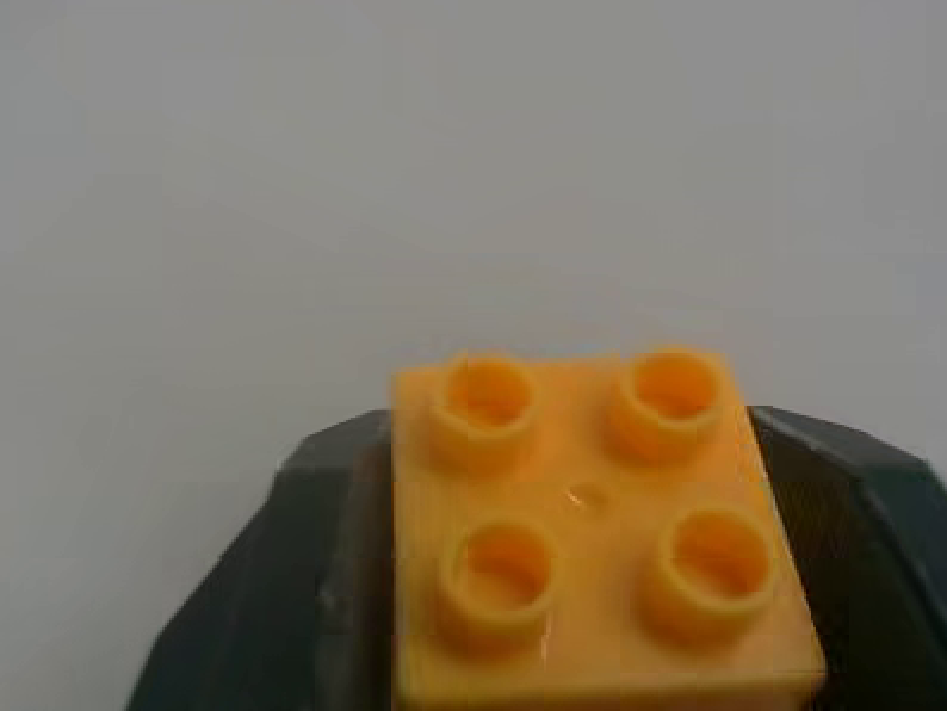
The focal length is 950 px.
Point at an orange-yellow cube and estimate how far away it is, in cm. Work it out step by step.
Position in the image: (607, 643)
Edge pixels: (398, 598), (798, 584)
Apparent span = sqrt((798 - 398)**2 + (598 - 584)**2) = 400 px
True span ~ 3.2 cm
Depth = focal length * true span / apparent span = 950 * 3.2 / 400 = 7.6 cm
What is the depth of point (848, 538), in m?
0.07
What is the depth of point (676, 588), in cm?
6.9
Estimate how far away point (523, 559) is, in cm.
7.4
